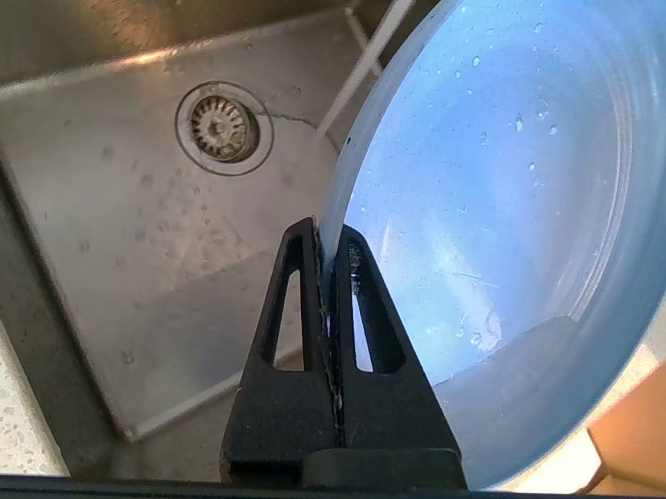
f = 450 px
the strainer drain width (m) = 0.113
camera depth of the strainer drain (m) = 0.515
